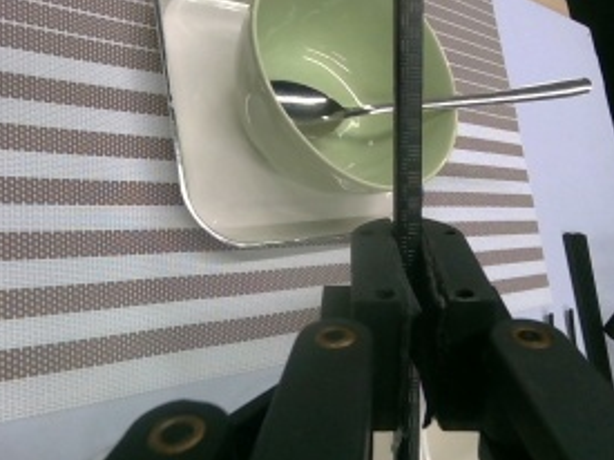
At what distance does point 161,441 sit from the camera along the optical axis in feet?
0.190

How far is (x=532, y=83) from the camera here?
1.438 feet

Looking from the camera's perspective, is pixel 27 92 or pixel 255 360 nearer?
pixel 27 92

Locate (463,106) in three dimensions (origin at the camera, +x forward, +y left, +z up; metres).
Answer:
(0.260, -0.086, 0.068)

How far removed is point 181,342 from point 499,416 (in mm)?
180

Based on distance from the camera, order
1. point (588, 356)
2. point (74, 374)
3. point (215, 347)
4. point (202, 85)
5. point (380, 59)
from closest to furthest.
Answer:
point (74, 374)
point (215, 347)
point (202, 85)
point (380, 59)
point (588, 356)

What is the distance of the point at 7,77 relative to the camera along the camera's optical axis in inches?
8.41

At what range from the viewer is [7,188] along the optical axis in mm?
205

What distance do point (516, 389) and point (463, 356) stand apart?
1.6cm

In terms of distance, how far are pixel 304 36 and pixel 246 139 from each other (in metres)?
0.066

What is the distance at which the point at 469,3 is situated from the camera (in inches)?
16.12

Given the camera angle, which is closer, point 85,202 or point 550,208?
point 85,202

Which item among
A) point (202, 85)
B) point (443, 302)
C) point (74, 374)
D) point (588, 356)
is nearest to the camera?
point (443, 302)

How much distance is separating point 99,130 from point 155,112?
0.028 metres

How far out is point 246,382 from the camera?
0.239 m

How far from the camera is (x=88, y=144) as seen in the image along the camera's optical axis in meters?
0.224

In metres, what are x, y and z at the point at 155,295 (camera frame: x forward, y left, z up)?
(0.226, 0.067, -0.030)

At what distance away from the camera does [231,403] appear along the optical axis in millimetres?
233

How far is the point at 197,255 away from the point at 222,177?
0.137 ft

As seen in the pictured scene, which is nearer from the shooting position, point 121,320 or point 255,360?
point 121,320

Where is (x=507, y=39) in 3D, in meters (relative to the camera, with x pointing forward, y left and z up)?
(0.430, -0.186, 0.177)

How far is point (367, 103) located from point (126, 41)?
13.4 cm

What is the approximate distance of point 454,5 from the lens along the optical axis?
395 millimetres
